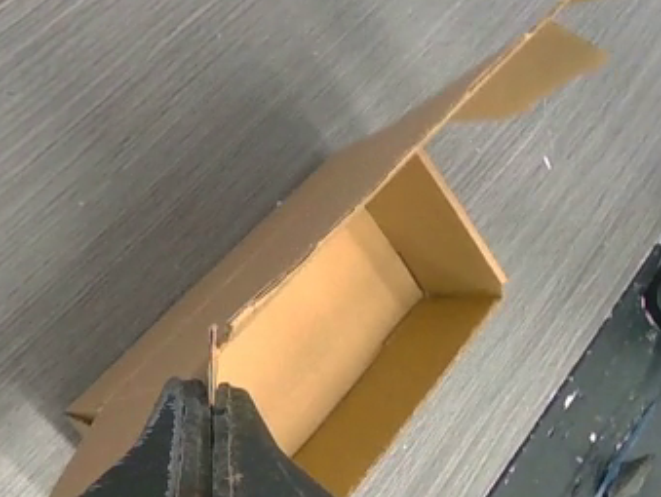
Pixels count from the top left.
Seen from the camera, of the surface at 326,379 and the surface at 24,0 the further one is the surface at 326,379.
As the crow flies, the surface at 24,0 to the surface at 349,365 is eight inches.
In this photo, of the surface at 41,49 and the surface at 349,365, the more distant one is the surface at 349,365.
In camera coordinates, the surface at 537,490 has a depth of seventeen inches.
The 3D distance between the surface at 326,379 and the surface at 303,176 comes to four inches.
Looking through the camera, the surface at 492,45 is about eighteen inches away.
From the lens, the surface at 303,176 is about fifteen inches away.
